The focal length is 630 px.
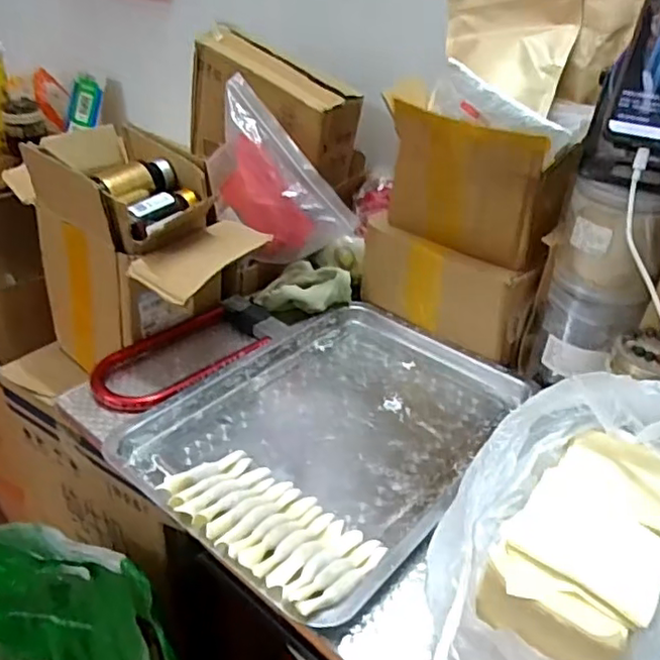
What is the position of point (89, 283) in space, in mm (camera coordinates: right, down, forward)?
(-286, -56, 750)

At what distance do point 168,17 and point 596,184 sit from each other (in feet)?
3.152

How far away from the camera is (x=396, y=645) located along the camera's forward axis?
1.524ft

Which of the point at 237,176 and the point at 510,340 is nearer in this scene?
the point at 510,340

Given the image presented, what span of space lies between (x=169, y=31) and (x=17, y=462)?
33.48 inches

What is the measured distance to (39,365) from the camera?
0.838 m

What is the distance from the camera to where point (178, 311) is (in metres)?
0.766

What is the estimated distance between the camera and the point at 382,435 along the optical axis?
2.111 feet

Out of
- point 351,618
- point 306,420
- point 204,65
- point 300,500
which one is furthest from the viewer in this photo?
point 204,65

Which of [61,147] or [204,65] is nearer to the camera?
[61,147]

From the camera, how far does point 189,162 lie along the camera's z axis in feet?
2.388

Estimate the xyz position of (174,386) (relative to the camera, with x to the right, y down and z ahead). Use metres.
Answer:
(-0.170, 0.061, 0.690)

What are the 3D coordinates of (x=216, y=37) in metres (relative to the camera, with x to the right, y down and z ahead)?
(-0.161, -0.415, 0.897)

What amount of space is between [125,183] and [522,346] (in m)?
0.496

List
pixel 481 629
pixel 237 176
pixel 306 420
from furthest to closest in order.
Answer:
1. pixel 237 176
2. pixel 306 420
3. pixel 481 629

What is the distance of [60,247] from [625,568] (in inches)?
26.86

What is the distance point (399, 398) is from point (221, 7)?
0.909m

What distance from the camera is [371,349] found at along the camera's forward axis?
77.4cm

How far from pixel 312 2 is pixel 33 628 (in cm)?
112.9

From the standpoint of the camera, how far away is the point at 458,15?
789mm

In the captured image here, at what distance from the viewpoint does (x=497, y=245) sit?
0.685 meters

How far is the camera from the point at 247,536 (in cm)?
49.7

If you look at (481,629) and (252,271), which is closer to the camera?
(481,629)
